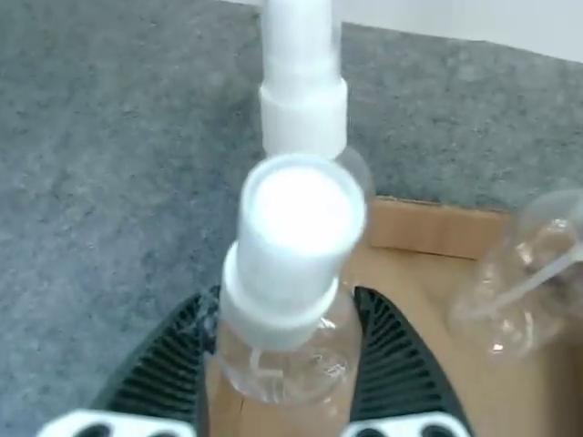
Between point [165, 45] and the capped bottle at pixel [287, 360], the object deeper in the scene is point [165, 45].
